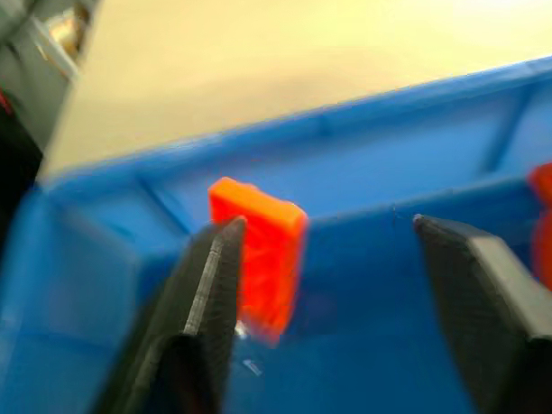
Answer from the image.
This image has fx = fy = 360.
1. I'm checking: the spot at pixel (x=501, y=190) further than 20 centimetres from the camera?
nope
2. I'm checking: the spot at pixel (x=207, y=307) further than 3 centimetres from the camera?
yep
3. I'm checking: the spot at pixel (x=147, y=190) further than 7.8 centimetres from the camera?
yep
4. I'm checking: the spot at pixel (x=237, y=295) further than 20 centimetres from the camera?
nope
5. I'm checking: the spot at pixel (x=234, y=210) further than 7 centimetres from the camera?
yep
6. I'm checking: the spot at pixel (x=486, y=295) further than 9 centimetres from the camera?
nope
